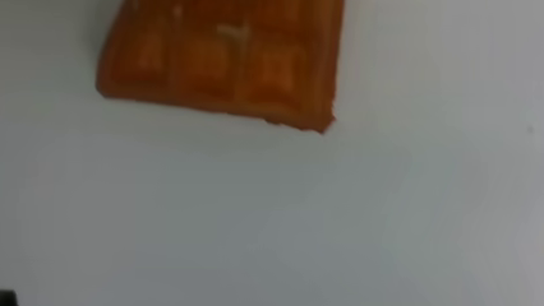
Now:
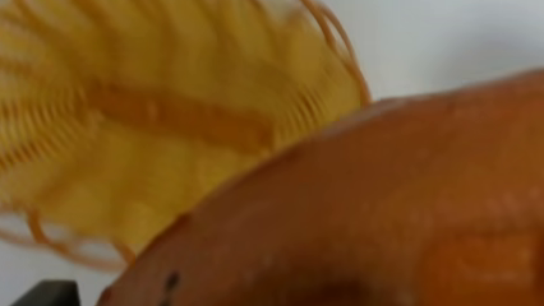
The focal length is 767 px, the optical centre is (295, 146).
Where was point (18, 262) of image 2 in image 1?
out of view
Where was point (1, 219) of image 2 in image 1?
out of view
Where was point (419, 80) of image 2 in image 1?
out of view
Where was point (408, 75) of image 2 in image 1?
out of view
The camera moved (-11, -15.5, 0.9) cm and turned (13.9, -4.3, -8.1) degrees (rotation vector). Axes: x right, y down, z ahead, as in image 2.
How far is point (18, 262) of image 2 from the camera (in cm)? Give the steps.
In image 1: out of view, so can't triangulate
Depth: about 33.3 cm
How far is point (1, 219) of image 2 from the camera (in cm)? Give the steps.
In image 1: out of view, so can't triangulate
Depth: about 33.4 cm
